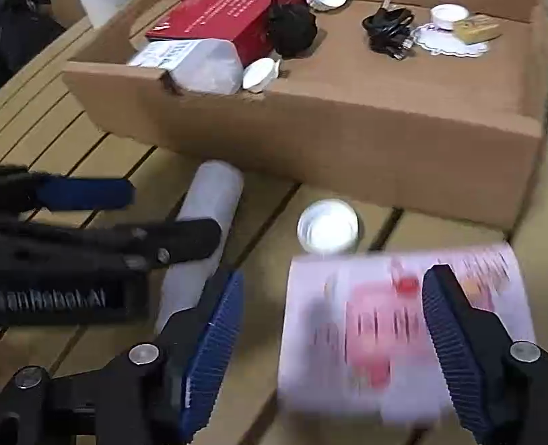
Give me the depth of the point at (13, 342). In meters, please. approx. 0.23 meters
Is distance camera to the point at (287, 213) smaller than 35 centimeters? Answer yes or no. yes
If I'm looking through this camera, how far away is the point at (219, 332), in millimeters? approx. 100 millimeters
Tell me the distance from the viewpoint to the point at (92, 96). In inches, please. approx. 11 inches
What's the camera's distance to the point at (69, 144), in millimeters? approx. 323 millimeters
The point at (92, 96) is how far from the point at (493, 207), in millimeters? approx. 267 millimeters
